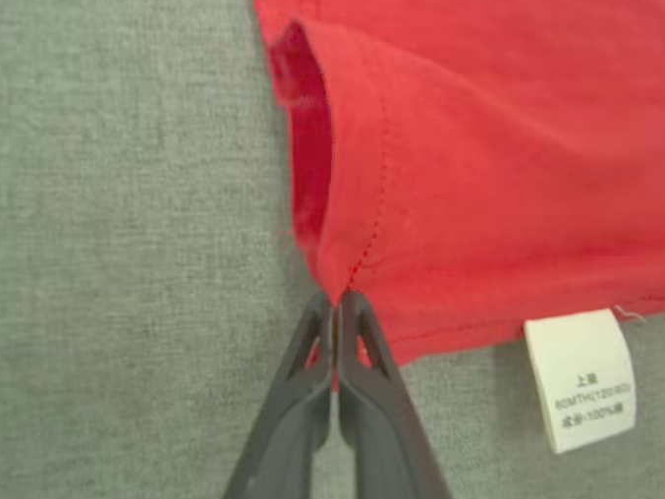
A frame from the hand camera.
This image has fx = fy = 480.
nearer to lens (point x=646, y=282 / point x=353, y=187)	Point x=353, y=187.
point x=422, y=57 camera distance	13.5 centimeters.
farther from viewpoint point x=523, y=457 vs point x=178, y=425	Point x=523, y=457.
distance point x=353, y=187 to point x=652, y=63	12.5 centimeters.
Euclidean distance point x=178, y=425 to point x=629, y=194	13.9 centimeters.
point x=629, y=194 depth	14.3 centimeters.
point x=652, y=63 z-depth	16.0 centimeters.
